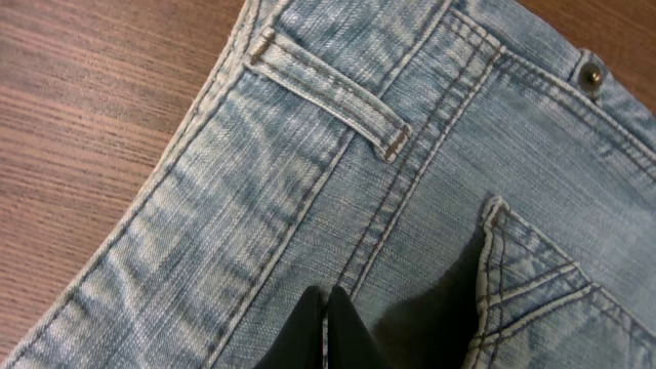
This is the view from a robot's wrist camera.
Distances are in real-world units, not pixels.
Point 438,314 and point 87,147 sit about 15.0cm from each other.
The image puts point 438,314 at a depth of 13.8cm.
In camera coordinates, point 632,38 has a depth of 16.6cm.
Taking depth into account, point 105,29 and point 632,38 are 24.0cm apart.
Point 105,29 appears at a camera distance of 12.0cm.
Point 144,26 is at a depth of 12.2cm.
Between point 144,26 and point 56,153, the distance is 5.6cm.
Point 213,71 appears at a camera distance of 12.6cm.
